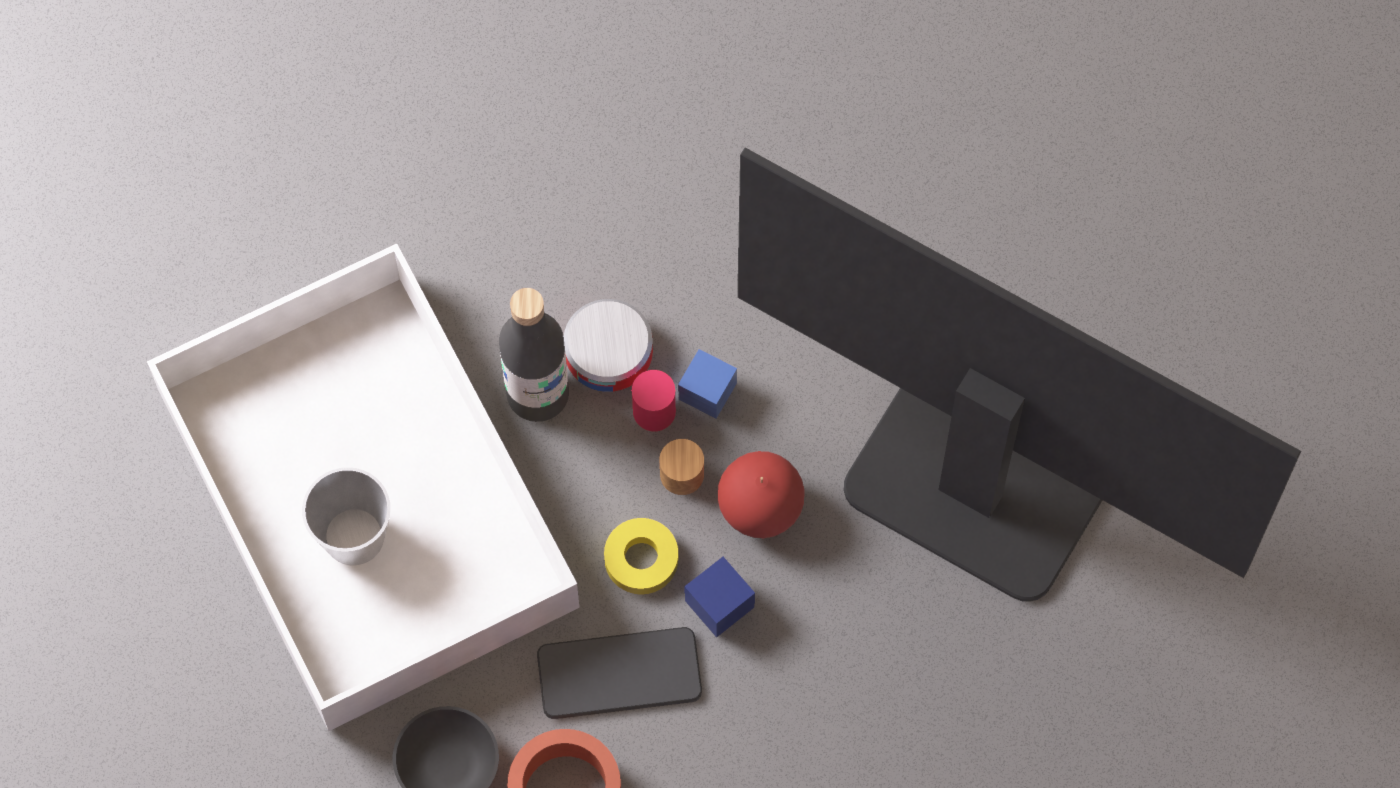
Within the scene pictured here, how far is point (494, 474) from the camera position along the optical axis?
3557mm

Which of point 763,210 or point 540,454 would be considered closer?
point 763,210

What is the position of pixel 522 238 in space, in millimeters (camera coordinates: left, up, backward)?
(172, 151, -3644)

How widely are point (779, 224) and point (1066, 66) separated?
22.24 inches

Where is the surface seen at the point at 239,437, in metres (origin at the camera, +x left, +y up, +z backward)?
(0.438, -0.041, -3.570)

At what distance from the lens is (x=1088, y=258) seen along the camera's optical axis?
3635mm

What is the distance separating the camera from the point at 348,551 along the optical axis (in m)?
3.45

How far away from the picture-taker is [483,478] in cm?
355.6

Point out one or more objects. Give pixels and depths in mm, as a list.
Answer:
- block (707, 383): 3548 mm
- cylinder (653, 400): 3524 mm

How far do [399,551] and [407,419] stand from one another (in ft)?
0.43

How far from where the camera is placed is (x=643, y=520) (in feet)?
11.56

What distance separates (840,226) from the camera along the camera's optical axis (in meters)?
3.18

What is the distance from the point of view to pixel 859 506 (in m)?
3.54

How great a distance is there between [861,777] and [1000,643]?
7.23 inches

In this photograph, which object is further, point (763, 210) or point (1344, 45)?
point (1344, 45)

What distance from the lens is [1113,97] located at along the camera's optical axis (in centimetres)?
369.4

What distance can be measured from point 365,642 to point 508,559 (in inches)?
6.10
